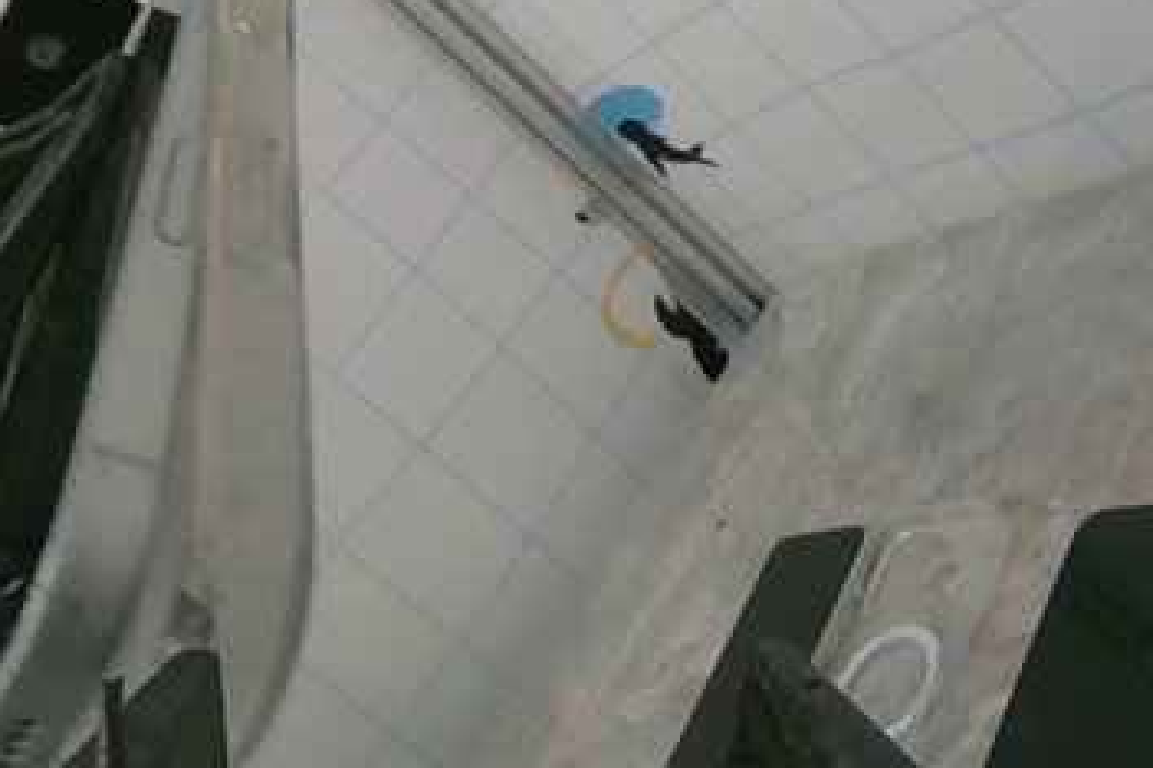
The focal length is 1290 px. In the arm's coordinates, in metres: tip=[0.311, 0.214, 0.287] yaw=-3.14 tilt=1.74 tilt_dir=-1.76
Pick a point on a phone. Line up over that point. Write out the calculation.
Phone: pixel (1088, 753)
Where the gripper would land: below the image
Gap right in the image: about -0.006 m
Gap up in the image: about 0.275 m
Image right, in the arm's axes = (cos(yaw), sin(yaw)) = (cos(-3.14), sin(-3.14)) = (-1.000, -0.002)
Image up, in the arm's axes = (-sin(yaw), cos(yaw)) = (0.002, -1.000)
Move = gap right * image right + gap up * image up = -0.006 * (-1.000, -0.002) + 0.275 * (0.002, -1.000) = (0.007, -0.275) m
Goal = tip + move = (0.311, 0.214) + (0.007, -0.275) = (0.318, -0.061) m
Length of the move = sqrt(0.007^2 + (-0.275)^2) = 0.275 m
Lined up already (within 0.02 m)? 0.275 >= 0.02, so no
